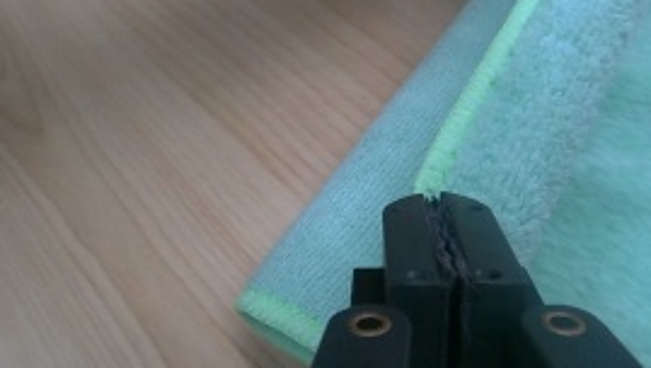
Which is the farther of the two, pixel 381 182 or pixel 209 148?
pixel 209 148

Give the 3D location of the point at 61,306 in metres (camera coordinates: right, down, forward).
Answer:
(-0.087, 0.041, 0.183)

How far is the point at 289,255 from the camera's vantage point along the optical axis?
0.174 metres

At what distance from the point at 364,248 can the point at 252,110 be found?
82mm

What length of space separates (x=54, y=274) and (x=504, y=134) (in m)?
0.156

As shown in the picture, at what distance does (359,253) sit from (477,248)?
87 mm

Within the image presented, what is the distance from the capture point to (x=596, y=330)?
64 millimetres

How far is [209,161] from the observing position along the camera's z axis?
0.681ft

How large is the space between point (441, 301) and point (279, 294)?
97mm

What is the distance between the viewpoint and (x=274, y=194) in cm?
19.5

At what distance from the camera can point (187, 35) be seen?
248mm

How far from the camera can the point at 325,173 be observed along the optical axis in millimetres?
198

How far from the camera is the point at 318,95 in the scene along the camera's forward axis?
0.218 m

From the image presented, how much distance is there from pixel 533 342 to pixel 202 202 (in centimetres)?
15.2

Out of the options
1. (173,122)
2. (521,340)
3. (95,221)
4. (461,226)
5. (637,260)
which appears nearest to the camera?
(521,340)

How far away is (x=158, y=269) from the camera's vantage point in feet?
0.608

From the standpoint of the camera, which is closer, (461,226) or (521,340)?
(521,340)

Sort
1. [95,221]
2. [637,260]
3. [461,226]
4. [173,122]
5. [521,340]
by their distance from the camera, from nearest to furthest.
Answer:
[521,340]
[461,226]
[637,260]
[95,221]
[173,122]

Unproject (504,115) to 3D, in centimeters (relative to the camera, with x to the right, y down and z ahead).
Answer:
(5.0, -1.9, 14.4)

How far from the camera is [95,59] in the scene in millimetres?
246

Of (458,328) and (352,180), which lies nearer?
(458,328)

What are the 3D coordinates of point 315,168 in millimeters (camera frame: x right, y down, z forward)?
(-3, -6, 200)

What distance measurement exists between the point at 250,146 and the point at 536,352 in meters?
0.161
